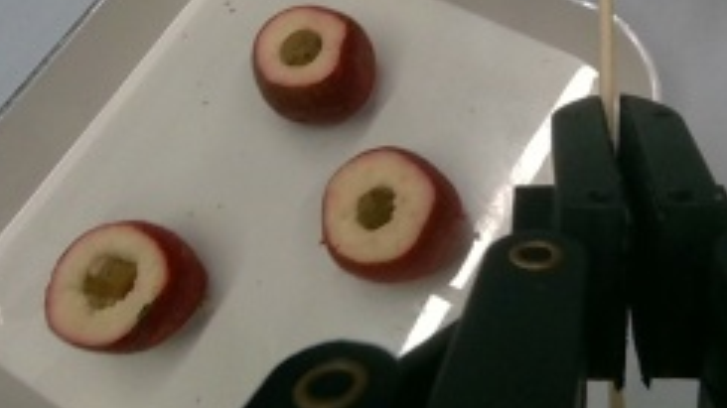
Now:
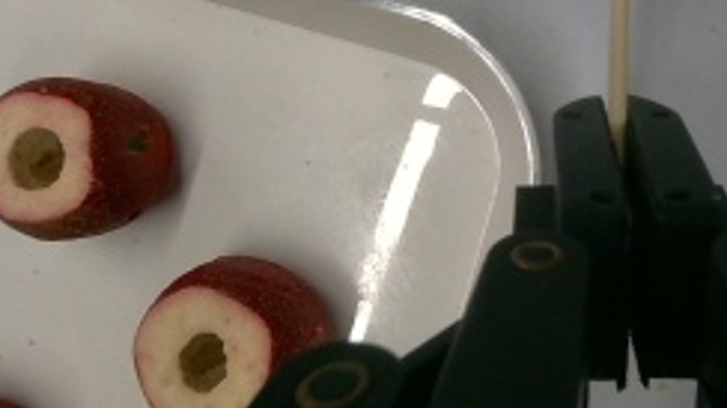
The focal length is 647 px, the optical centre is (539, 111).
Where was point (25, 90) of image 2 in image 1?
[304, 8]
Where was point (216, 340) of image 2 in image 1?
[389, 194]
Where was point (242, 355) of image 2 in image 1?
[408, 206]
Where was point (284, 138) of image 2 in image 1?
[459, 90]
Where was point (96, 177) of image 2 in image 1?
[339, 64]
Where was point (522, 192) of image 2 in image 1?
on the gripper
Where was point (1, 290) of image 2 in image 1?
[211, 164]
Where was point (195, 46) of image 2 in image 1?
[411, 20]
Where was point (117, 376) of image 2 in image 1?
[276, 246]
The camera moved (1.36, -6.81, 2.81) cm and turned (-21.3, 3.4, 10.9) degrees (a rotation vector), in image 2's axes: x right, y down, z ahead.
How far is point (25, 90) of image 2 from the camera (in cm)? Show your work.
Match in image 1: (304, 8)
Lens distortion: small
With the camera's turn undone = (304, 8) rotated by (21.3, -3.4, -10.9) degrees = (182, -211)
Disparity in y = -211 − 90 = -301 px
Pixels from centre = -211 − 111 = -322 px
Depth = (focal length × move down − pixels from centre × move ahead) ÷ disparity = (647 × (-6.81) − (-322) × 2.81) ÷ (-301) = (-4406.07 − (-904.82)) ÷ (-301) = -3501.25 ÷ (-301) = 11.6 cm
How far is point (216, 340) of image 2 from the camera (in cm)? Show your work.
Match in image 1: (389, 194)
Lens distortion: small
With the camera's turn undone = (389, 194) rotated by (21.3, -3.4, -10.9) degrees = (341, -17)
Disparity in y = -17 − 340 = -357 px
Pixels from centre = -17 − 111 = -128 px
Depth = (focal length × move down − pixels from centre × move ahead) ÷ disparity = (647 × (-6.81) − (-128) × 2.81) ÷ (-357) = (-4406.07 − (-359.68)) ÷ (-357) = -4046.39 ÷ (-357) = 11.3 cm
